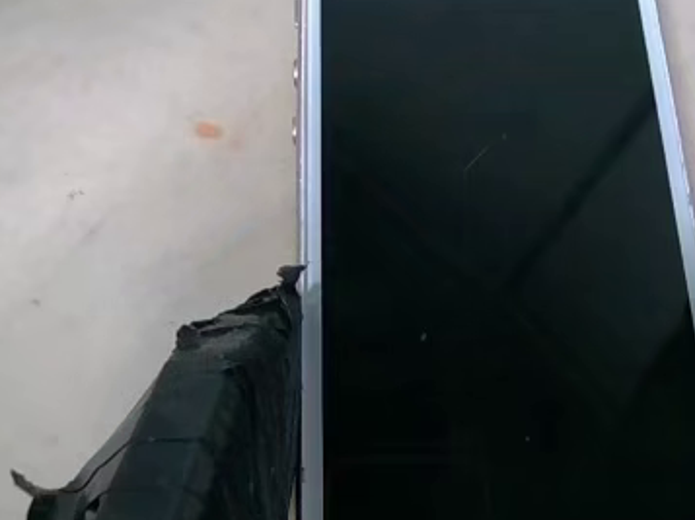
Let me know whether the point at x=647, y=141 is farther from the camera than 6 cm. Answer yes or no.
yes
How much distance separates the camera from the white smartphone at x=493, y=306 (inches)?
4.0 in
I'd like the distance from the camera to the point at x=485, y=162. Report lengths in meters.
0.109 m
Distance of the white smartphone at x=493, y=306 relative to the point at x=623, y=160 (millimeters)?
31 mm
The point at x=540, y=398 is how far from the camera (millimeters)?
96 mm
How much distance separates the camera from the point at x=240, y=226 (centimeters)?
11.8 cm
